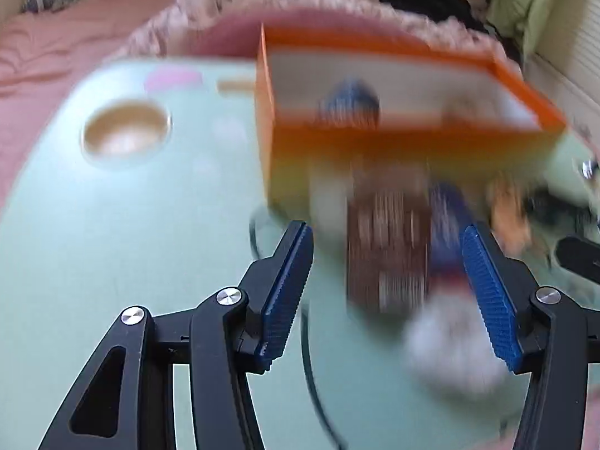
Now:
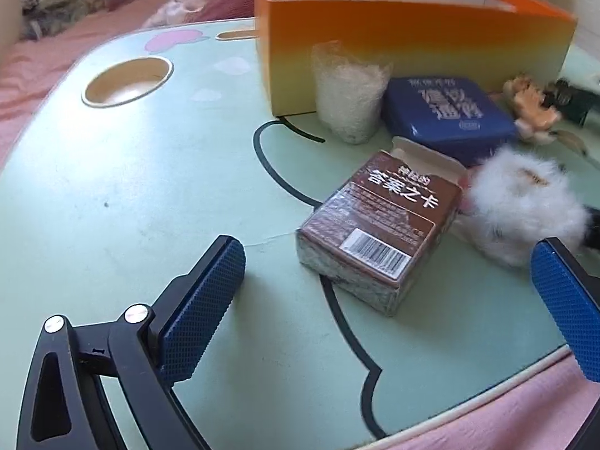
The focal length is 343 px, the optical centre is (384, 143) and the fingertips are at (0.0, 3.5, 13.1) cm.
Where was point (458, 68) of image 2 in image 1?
[446, 174]
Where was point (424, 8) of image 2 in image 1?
[424, 132]
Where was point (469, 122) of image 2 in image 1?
[445, 244]
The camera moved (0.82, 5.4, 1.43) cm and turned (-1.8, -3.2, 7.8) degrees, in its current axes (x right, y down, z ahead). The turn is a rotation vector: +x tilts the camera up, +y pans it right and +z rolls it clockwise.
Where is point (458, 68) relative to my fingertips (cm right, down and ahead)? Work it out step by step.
In image 1: (446, 174)
Lens distortion: small
Corrected for the turn = (446, 174) rotated by (1.8, 3.2, -7.8) degrees = (469, 153)
Parallax in y = 153 - 68 = 85 px
Pixels from centre = 153 - 143 = 10 px
Depth = (focal length * move down - pixels from centre * move ahead) / parallax = (343 * 5.4 - 10 * 1.43) / 85 = (1852.2 - 14.3) / 85 = 1837.9 / 85 = 21.6 cm
Right of the camera ~ 4.8 cm
Down from the camera ~ -4.9 cm
From the fingertips = (right, down, depth) - fingertips = (4.8, -4.9, 21.6) - (0.0, 3.5, 13.1) = (4.8, -8.4, 8.5) cm
Between the fingers? no
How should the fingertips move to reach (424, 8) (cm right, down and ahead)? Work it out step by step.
In image 1: (424, 132)
Lens distortion: small
Corrected for the turn = (424, 132) rotated by (1.8, 3.2, -7.8) degrees = (441, 114)
Parallax in y = 114 - 8 = 106 px
Pixels from centre = 114 - 143 = -29 px
Depth = (focal length * move down - pixels from centre * move ahead) / parallax = (343 * 5.4 - (-29) * 1.43) / 106 = (1852.2 - (-41.47)) / 106 = 1893.67 / 106 = 17.9 cm
Right of the camera ~ 2.2 cm
Down from the camera ~ -7.4 cm
From the fingertips = (right, down, depth) - fingertips = (2.2, -7.4, 17.9) - (0.0, 3.5, 13.1) = (2.2, -10.9, 4.8) cm
Between the fingers? no
